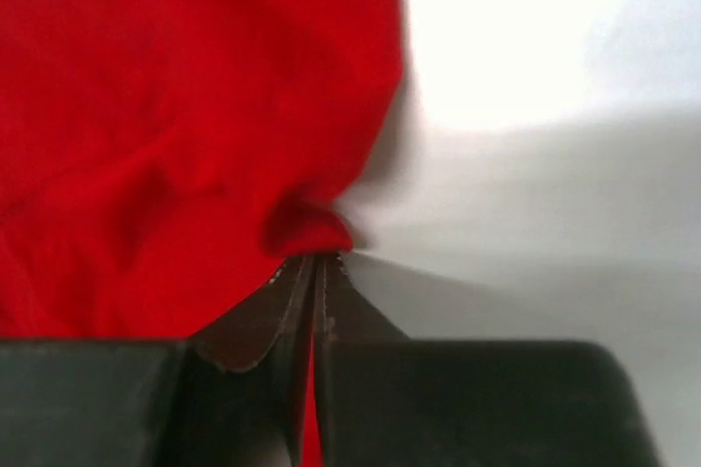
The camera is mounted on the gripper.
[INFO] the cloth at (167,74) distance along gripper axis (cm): 4.9
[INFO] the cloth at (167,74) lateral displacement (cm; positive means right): -4.8
